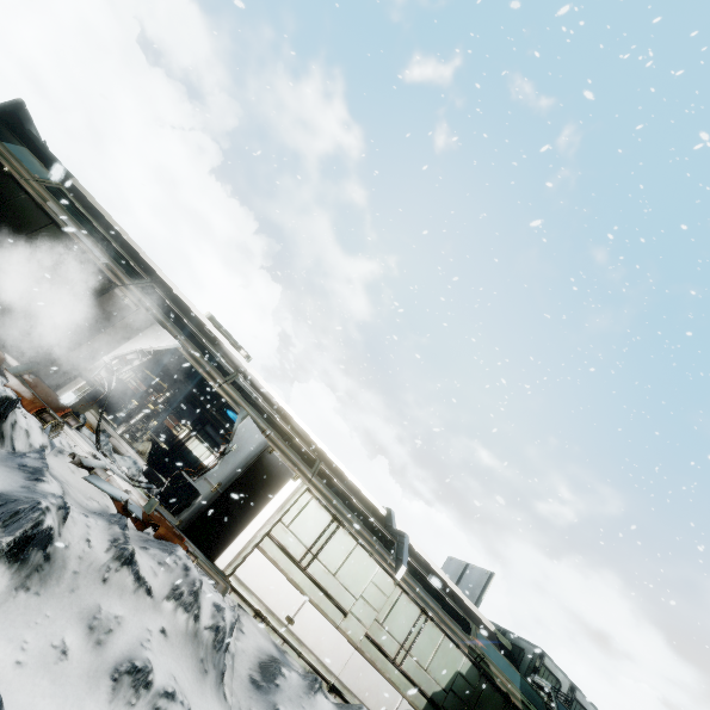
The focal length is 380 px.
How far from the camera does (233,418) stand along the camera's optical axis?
55.9 feet

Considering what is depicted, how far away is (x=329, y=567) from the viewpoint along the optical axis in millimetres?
9976

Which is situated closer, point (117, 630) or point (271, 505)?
point (117, 630)

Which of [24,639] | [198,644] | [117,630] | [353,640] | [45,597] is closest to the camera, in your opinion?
[24,639]

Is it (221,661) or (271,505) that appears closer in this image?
(221,661)

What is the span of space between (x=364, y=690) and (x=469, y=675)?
3.16 meters

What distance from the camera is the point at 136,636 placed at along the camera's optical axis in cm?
484

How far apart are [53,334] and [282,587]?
8122 mm

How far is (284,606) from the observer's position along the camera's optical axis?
9.38 metres

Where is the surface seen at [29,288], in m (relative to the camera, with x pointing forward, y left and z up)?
(8.94, 7.53, 1.55)

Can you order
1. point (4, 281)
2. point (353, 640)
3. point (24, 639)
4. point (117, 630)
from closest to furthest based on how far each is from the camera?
1. point (24, 639)
2. point (117, 630)
3. point (4, 281)
4. point (353, 640)

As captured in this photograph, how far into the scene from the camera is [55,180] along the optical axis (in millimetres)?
10723

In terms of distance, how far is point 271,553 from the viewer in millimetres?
9543

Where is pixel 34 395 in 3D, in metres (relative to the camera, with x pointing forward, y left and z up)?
(7.34, 6.05, -0.76)

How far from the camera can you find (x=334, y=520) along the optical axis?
405 inches

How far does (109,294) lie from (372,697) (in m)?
12.0

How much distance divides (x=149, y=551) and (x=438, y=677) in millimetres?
8835

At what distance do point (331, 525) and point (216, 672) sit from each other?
15.1 feet

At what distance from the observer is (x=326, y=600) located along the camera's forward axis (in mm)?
9754

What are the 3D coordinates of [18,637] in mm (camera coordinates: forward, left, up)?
(3860, 3277, -2752)

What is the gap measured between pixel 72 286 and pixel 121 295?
1003mm

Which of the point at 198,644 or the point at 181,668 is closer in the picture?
the point at 181,668

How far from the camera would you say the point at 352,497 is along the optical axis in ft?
38.6
